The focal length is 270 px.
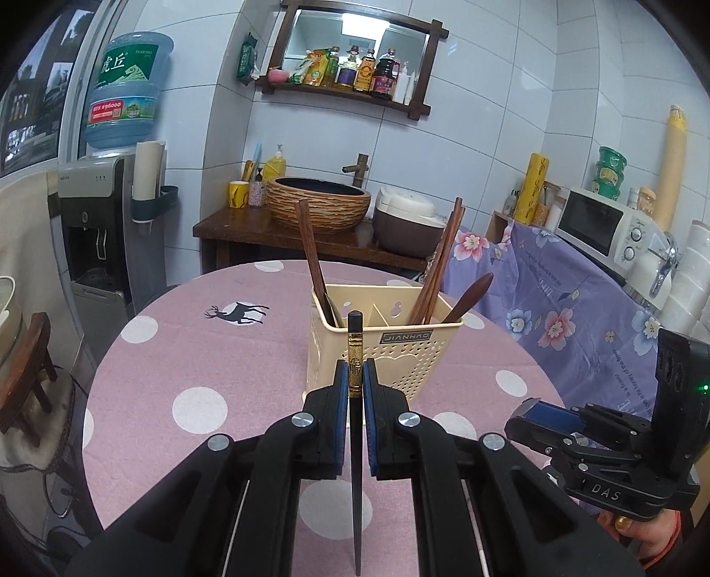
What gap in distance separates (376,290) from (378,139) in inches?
41.86

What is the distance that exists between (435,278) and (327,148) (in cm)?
103.8

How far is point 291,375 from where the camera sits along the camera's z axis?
1.155ft

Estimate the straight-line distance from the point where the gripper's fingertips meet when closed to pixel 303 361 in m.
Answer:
0.267

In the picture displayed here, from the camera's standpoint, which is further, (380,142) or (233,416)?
(380,142)

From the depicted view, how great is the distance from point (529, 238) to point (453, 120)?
2.143 feet

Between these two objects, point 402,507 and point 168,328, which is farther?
point 168,328

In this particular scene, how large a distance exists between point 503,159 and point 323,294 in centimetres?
138.5

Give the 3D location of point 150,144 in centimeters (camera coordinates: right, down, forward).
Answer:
(-54.5, -40.5, 48.0)

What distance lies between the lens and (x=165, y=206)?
651 mm

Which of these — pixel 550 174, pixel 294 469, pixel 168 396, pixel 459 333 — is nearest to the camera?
pixel 294 469

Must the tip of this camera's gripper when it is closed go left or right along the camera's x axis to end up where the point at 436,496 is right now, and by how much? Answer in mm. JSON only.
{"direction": "right", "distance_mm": 18}

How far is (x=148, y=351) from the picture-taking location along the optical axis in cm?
30.6

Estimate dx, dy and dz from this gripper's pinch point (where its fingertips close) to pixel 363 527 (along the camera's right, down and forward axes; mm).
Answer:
(7, 185, 61)

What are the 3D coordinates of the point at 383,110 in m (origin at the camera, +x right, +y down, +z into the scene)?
(0.125, -0.838, 1.006)

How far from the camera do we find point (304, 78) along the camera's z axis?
839 mm

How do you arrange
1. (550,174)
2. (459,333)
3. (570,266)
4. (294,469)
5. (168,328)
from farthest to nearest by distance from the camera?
(550,174)
(570,266)
(459,333)
(168,328)
(294,469)

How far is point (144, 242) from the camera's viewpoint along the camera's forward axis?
693 millimetres

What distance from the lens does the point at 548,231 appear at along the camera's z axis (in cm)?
92.4

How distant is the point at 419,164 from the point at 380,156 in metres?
0.189

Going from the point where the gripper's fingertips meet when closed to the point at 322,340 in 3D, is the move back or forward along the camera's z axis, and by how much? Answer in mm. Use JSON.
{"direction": "forward", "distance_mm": 90}

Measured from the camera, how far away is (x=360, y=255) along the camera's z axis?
854 mm

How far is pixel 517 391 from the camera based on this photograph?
1.319 ft

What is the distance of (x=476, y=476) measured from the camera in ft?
0.190

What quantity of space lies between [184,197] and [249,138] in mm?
470

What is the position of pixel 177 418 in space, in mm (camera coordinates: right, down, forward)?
(-205, 139, 242)

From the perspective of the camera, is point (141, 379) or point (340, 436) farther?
point (141, 379)
